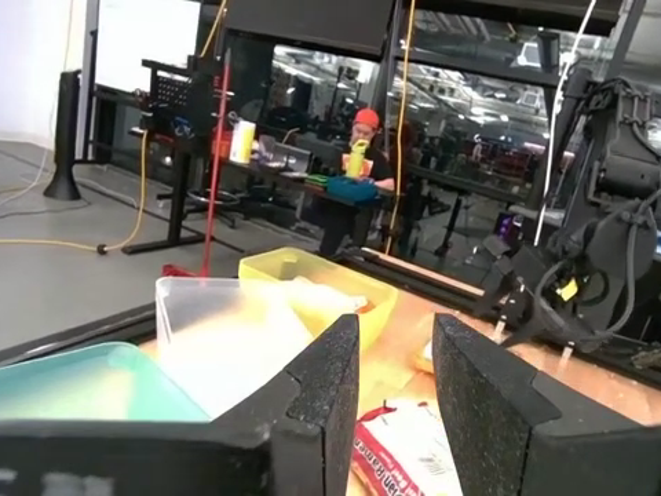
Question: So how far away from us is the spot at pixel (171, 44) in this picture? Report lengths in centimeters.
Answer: about 364.3 centimeters

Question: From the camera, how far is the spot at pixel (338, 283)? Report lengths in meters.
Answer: about 0.627 meters

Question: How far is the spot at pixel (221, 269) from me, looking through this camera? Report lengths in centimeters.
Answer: about 282.8 centimeters

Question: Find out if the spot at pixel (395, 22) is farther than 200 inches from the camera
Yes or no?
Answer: no

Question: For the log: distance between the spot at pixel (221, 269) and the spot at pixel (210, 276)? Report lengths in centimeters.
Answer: about 12.6 centimeters

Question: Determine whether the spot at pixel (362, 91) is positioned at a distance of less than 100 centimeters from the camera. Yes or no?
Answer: no

